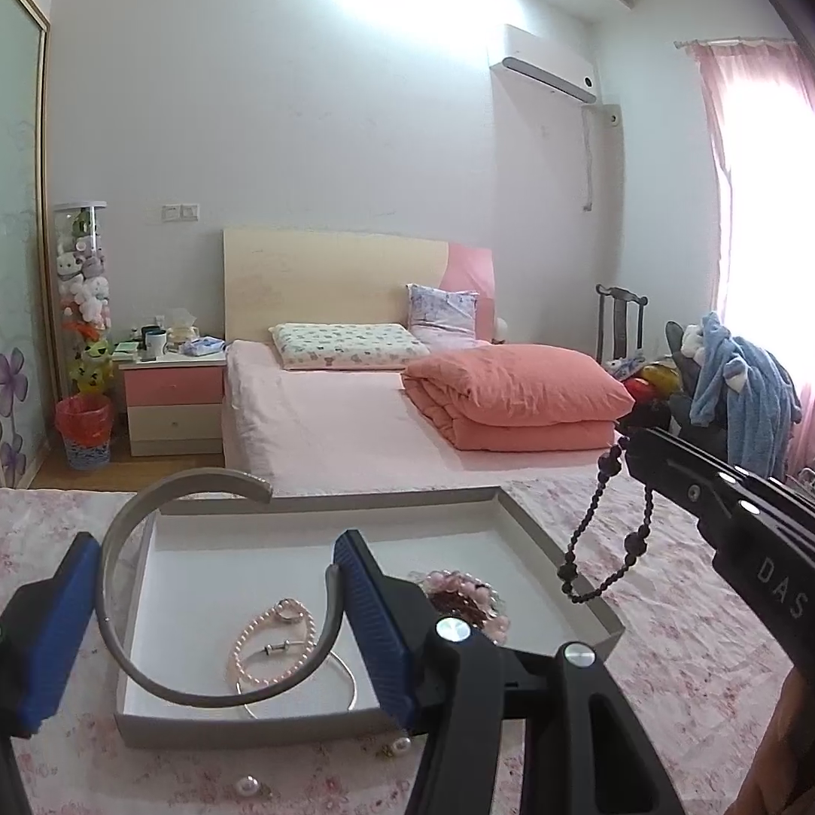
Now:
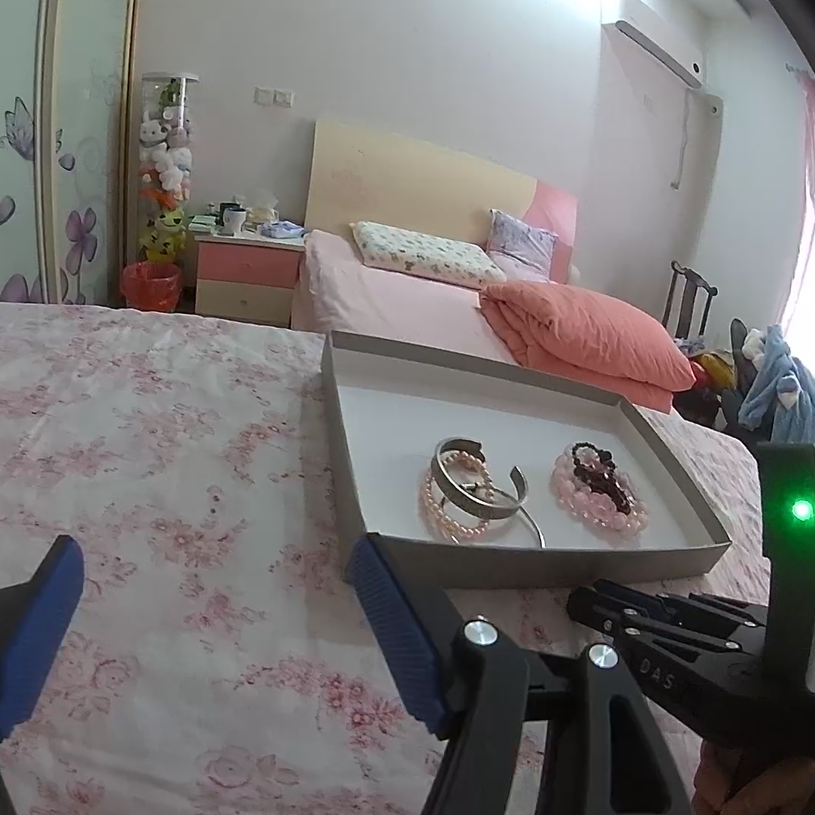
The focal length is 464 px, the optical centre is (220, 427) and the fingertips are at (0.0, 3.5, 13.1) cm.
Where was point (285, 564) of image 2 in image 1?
[80, 729]
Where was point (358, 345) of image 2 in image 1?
[192, 509]
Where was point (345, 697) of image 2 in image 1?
out of view
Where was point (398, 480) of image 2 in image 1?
[205, 645]
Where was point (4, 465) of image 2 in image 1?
out of view
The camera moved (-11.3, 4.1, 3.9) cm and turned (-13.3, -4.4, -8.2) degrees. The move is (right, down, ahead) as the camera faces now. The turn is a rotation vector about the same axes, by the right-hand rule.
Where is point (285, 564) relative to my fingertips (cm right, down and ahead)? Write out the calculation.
In image 1: (80, 729)
Lens distortion: too large to triangulate
Depth by eye ~ 21.2 cm
Right of the camera ~ 3.1 cm
Down from the camera ~ 6.5 cm
Offset = (right, down, depth) - fingertips = (3.1, 6.5, 21.2) - (0.0, 3.5, 13.1) = (3.1, 3.0, 8.1) cm
Is that point where the fingertips would close? no
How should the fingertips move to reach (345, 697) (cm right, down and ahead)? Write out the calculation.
In image 1: out of view, so can't triangulate
Depth by eye ~ 15.7 cm
Right of the camera ~ 5.0 cm
Down from the camera ~ 10.8 cm
Offset = (right, down, depth) - fingertips = (5.0, 10.8, 15.7) - (0.0, 3.5, 13.1) = (5.0, 7.3, 2.6) cm
Is that point where the fingertips would close? no
